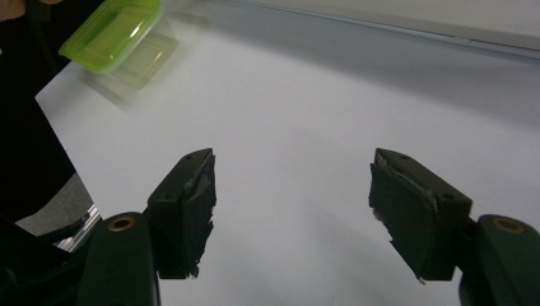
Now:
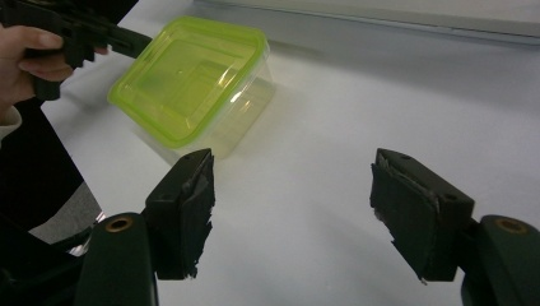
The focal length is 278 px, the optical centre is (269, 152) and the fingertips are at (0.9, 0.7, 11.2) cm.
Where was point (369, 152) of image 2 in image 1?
[367, 152]
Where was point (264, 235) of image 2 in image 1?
[260, 232]
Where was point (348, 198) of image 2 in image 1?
[344, 197]
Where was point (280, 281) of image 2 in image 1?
[276, 281]
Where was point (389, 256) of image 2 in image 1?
[385, 257]
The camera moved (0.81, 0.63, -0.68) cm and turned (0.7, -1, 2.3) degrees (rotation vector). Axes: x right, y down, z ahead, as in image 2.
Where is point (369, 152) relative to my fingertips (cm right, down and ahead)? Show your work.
Same point in image 1: (367, 152)
Lens distortion: small
With the camera's turn undone = (367, 152) rotated by (-0.7, 1, -2.3) degrees = (372, 151)
Parallax in x = 372 - 369 = 3 px, too small to triangulate
Depth by eye ≈ 17.9 cm
Right of the camera = (x - centre x) · depth / focal length = (369 - 269) · 17.9 / 278 = 6.4 cm
Down from the camera = (y - centre y) · depth / focal length = (152 - 152) · 17.9 / 278 = 0.0 cm
Offset = (right, down, depth) - fingertips = (6.4, 0.0, 17.9) - (0.9, 0.7, 11.2) = (5.5, -0.7, 6.7) cm
Between the fingers? no
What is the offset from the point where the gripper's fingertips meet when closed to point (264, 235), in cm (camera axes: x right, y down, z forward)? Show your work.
Same point in image 1: (260, 232)
Lens distortion: small
With the camera's turn undone = (260, 232) rotated by (-0.7, 1, -2.3) degrees = (268, 236)
Parallax in x = 268 - 264 = 4 px, too small to triangulate
Depth by eye ≈ 18.6 cm
Right of the camera = (x - centre x) · depth / focal length = (264 - 269) · 18.6 / 278 = -0.3 cm
Down from the camera = (y - centre y) · depth / focal length = (235 - 152) · 18.6 / 278 = 5.6 cm
Offset = (right, down, depth) - fingertips = (-0.3, 5.6, 18.6) - (0.9, 0.7, 11.2) = (-1.2, 4.9, 7.4) cm
Between the fingers? no
